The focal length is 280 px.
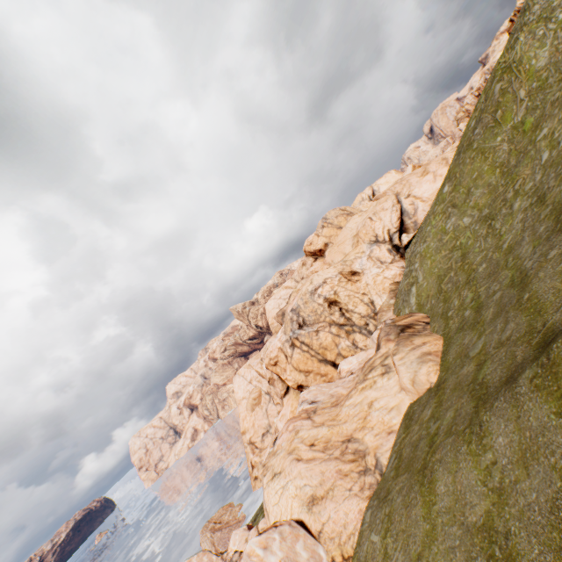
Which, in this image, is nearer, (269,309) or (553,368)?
(553,368)

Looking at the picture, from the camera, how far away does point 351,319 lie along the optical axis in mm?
42031

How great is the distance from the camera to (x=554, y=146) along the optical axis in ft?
60.5

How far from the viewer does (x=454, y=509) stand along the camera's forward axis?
9102 millimetres

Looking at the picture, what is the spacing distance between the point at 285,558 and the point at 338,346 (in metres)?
28.7

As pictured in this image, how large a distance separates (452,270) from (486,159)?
1129cm

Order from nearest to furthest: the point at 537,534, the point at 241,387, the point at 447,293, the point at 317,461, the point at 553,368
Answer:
the point at 537,534, the point at 553,368, the point at 317,461, the point at 447,293, the point at 241,387

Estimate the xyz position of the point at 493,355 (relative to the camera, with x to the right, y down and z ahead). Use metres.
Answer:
(9.23, 3.23, 12.23)

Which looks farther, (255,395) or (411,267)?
(255,395)

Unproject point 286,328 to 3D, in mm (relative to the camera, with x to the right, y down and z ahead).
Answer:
(972, 8148, 47844)

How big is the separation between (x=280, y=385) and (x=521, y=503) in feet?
153

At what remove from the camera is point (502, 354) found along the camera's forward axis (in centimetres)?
1150

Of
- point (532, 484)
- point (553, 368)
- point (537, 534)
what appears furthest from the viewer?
point (553, 368)

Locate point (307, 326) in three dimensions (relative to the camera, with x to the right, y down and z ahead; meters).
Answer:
(4.28, 7.23, 44.94)

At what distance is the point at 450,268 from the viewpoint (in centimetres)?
2586

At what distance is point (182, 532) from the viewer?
66.7 metres

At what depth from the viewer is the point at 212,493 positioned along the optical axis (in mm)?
73500

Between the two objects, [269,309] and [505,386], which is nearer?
[505,386]

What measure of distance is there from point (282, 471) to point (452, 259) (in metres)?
23.0

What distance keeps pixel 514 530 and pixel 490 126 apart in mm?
32508

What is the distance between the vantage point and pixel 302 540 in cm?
1521

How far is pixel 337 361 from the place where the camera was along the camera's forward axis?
137 ft

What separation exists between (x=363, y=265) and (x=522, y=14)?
3077 centimetres
